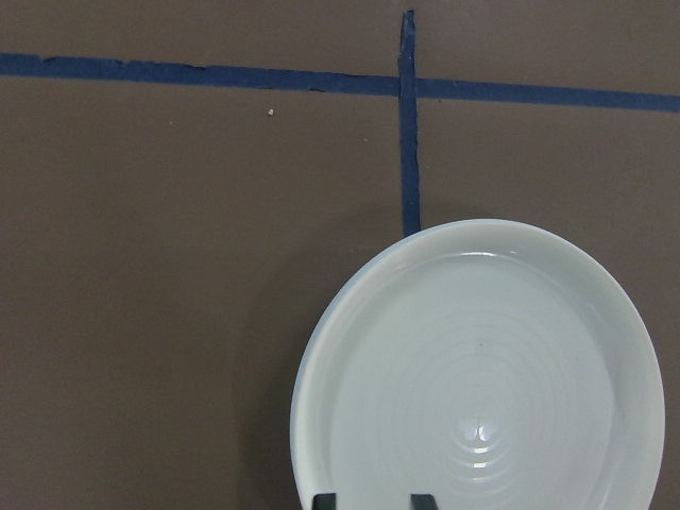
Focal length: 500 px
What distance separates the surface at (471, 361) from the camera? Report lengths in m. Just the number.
0.25
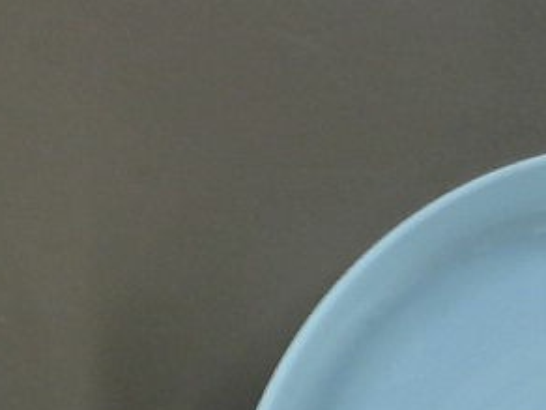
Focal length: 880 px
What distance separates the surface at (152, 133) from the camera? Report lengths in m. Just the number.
0.19
